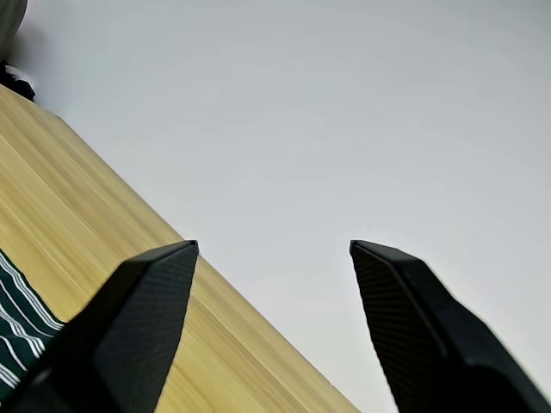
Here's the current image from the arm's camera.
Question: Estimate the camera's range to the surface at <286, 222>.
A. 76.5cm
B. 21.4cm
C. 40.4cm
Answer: A.

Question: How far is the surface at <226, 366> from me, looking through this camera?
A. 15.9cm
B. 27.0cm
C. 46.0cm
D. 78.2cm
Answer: C.

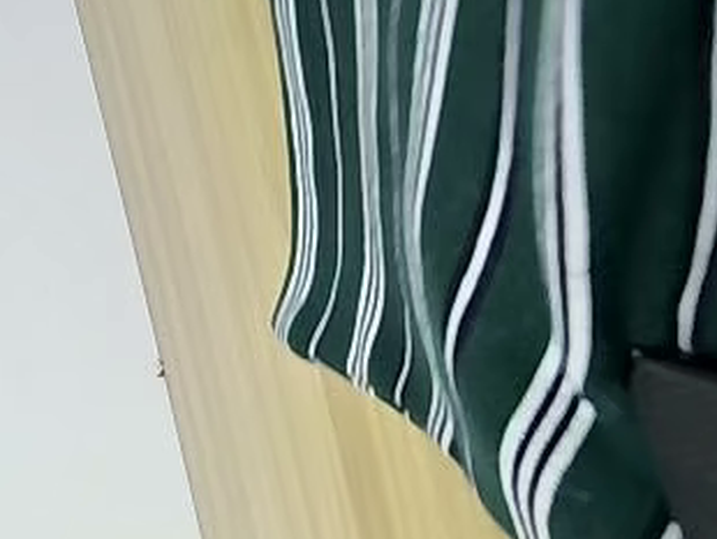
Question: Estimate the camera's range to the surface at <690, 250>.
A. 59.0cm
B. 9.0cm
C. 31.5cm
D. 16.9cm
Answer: B.

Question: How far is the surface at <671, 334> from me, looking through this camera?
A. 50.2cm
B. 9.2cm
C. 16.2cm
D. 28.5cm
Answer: B.

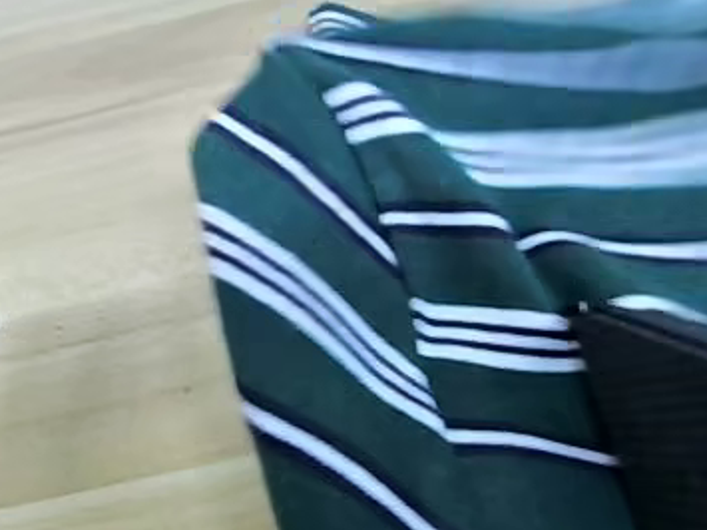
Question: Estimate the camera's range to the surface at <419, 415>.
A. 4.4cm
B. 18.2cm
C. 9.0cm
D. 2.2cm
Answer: C.

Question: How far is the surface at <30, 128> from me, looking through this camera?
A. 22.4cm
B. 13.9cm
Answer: B.

